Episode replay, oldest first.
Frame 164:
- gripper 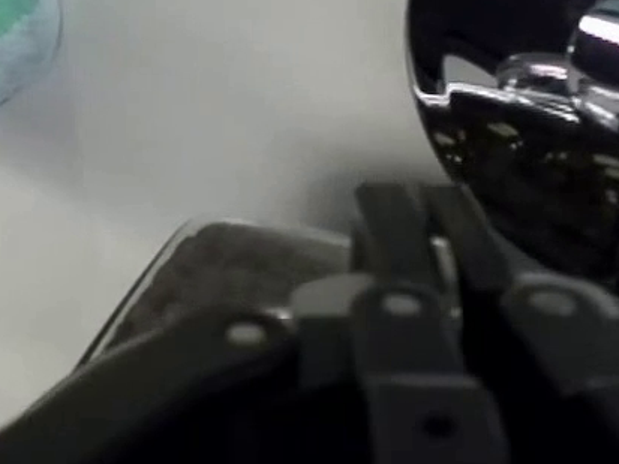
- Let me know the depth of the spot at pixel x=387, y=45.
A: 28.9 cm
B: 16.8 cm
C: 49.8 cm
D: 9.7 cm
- A
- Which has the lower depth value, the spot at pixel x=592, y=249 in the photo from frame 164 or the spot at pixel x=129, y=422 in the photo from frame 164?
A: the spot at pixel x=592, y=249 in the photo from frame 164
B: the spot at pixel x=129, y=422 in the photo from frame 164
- B
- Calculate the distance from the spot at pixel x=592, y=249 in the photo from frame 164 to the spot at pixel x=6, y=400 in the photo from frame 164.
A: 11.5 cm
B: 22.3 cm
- B
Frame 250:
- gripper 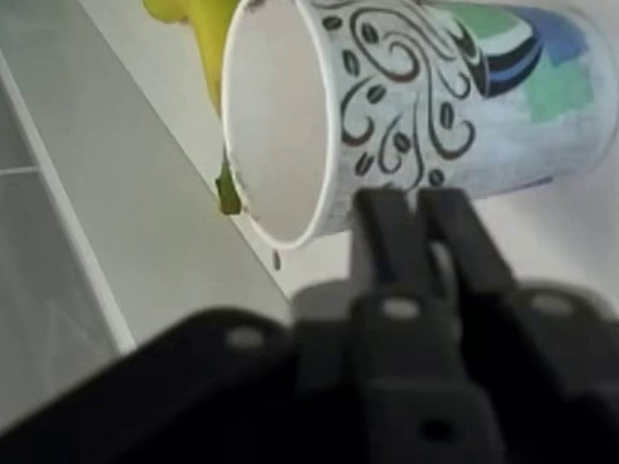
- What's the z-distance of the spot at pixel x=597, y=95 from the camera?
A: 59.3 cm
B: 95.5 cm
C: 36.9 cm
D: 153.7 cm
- C
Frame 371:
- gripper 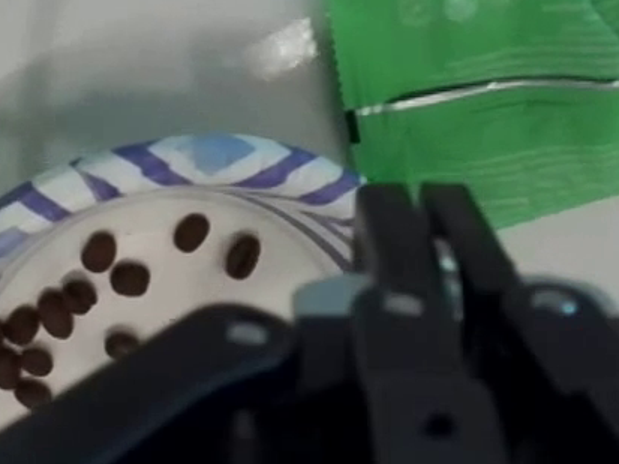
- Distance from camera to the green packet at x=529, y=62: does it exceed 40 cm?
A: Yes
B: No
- B
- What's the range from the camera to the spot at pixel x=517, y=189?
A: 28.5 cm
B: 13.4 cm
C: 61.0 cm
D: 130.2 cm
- A
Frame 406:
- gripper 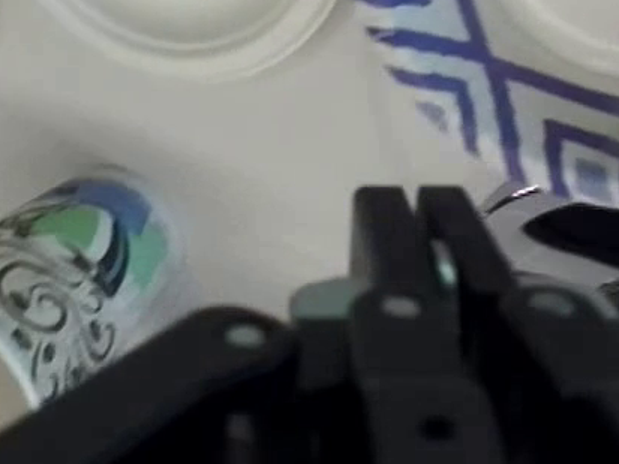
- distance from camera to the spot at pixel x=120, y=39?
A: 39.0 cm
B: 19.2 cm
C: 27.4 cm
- A
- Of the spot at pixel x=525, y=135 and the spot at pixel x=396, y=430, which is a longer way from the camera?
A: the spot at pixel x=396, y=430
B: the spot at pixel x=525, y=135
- B
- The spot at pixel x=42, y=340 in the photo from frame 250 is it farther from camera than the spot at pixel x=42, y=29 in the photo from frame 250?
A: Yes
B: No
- B
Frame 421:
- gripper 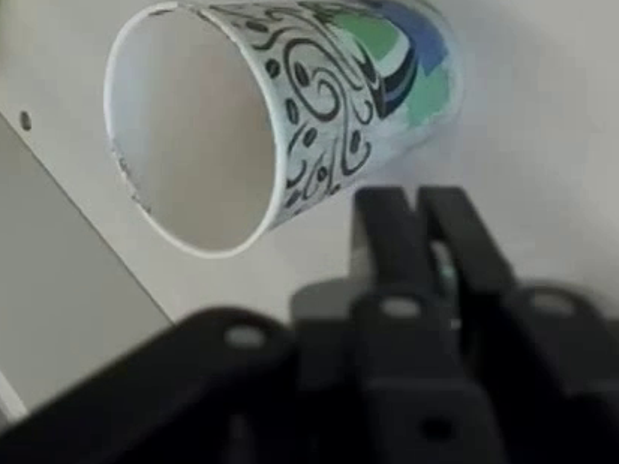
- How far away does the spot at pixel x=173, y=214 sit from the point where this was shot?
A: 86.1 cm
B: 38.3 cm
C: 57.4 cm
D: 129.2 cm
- B
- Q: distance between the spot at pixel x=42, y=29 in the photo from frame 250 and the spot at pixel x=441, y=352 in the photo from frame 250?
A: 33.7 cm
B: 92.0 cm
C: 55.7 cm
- B
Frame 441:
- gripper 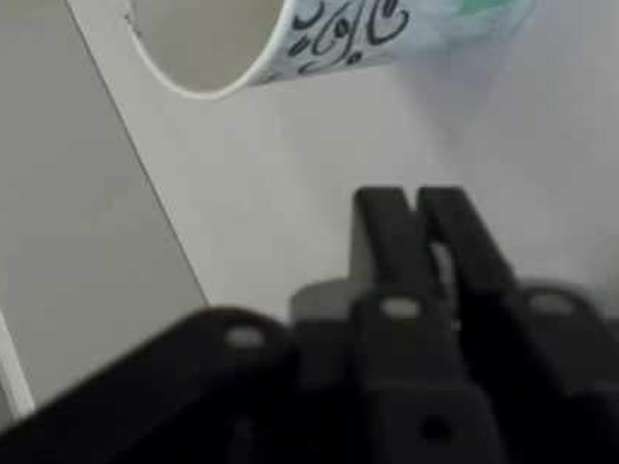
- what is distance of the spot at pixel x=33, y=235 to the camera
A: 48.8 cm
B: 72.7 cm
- A
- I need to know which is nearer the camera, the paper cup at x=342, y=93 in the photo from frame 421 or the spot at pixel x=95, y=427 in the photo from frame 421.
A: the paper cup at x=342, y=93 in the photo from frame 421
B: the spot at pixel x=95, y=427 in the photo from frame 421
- B
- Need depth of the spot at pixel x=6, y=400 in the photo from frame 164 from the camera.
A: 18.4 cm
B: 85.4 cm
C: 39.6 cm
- C
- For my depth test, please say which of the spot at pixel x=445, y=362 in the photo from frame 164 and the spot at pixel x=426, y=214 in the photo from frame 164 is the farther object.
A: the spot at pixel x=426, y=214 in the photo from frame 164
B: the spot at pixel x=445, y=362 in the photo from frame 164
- A
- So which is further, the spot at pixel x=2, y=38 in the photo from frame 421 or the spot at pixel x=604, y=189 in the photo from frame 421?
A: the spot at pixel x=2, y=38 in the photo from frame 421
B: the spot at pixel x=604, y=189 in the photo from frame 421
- A
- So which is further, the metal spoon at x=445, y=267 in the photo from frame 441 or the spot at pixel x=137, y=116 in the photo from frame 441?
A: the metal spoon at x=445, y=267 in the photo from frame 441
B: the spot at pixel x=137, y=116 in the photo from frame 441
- B
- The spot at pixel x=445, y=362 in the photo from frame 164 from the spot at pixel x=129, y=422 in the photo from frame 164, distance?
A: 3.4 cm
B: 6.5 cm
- A
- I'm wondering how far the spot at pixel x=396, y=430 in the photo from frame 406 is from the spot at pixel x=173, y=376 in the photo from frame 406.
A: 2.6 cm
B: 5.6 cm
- A
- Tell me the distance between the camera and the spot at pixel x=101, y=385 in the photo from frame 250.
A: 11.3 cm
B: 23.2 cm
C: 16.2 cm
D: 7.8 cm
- A
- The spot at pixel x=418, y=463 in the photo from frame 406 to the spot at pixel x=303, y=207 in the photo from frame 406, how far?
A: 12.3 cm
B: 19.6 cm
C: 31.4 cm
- C
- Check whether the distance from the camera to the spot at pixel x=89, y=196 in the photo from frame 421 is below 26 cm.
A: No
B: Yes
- A
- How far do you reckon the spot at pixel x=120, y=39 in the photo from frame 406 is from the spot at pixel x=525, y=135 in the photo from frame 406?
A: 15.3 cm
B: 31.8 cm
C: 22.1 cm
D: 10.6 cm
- A
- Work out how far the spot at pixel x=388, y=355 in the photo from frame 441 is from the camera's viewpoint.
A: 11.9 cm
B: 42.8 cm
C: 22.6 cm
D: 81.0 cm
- A
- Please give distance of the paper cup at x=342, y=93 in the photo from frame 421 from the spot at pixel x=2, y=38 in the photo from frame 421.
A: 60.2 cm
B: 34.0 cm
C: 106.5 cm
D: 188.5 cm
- B
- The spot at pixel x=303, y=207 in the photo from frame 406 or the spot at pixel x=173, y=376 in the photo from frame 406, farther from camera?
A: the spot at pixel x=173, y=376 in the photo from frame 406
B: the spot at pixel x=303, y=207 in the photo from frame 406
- B
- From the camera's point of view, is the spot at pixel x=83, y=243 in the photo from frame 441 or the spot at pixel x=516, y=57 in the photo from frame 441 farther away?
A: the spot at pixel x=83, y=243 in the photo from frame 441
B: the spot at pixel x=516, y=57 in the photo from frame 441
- A
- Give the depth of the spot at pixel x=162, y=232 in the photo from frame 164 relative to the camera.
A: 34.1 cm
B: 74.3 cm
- A
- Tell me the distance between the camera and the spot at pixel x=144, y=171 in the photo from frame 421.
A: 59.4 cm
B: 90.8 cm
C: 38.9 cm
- C
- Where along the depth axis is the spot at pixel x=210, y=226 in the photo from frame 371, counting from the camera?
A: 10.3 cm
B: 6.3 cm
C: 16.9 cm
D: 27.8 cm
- D
